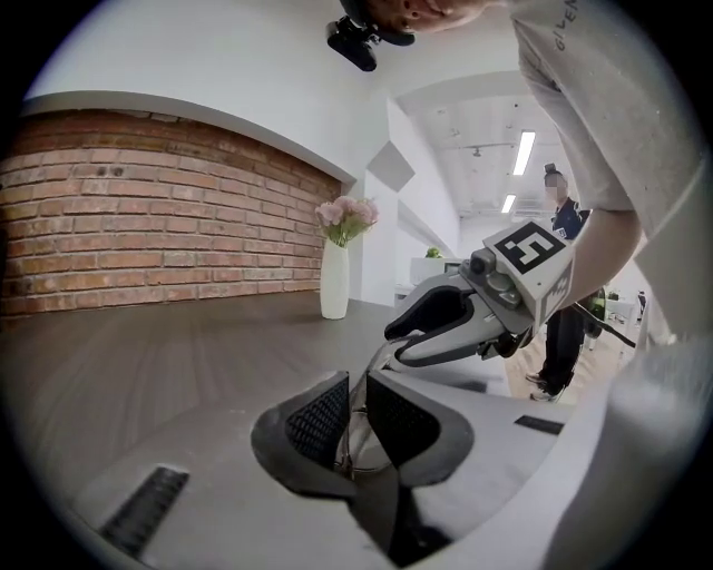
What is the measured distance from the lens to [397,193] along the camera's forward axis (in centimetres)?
119.5

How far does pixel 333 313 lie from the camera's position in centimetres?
40.9

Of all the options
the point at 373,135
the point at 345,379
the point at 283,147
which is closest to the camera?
the point at 345,379

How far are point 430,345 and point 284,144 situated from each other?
90.0 centimetres

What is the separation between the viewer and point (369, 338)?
0.306 metres

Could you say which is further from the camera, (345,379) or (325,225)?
(325,225)

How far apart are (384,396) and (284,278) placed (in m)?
0.792

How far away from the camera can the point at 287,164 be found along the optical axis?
70.2 centimetres

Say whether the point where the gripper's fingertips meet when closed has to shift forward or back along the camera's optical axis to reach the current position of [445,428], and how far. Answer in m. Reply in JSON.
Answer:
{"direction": "back", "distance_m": 0.066}

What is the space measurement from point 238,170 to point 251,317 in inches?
24.77

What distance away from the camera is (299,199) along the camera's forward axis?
2.587 feet

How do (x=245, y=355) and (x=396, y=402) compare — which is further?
(x=245, y=355)

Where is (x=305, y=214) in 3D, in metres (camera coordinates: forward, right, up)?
(0.835, -0.281, 0.379)

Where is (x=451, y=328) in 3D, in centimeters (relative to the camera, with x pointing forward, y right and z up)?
(14.2, 8.7, -4.1)

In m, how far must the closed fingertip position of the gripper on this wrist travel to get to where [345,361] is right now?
0.129

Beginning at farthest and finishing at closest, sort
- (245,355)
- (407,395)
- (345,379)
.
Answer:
(245,355), (345,379), (407,395)

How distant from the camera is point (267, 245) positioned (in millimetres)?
693

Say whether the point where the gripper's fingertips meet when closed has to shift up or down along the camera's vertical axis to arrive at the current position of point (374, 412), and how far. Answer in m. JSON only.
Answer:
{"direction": "down", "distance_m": 0.028}

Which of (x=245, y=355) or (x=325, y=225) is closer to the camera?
(x=245, y=355)

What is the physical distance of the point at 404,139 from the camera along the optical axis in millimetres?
920

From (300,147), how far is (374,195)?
51.8 cm

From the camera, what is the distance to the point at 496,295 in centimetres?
13.6

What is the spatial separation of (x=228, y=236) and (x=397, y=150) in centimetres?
101.9

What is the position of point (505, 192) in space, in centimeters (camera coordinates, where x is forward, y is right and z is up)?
(305.1, 363.3, 231.6)

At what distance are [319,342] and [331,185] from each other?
3.230 ft

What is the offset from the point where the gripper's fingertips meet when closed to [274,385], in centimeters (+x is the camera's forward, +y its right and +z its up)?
(4.9, -10.1, -5.8)

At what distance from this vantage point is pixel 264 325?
330 millimetres
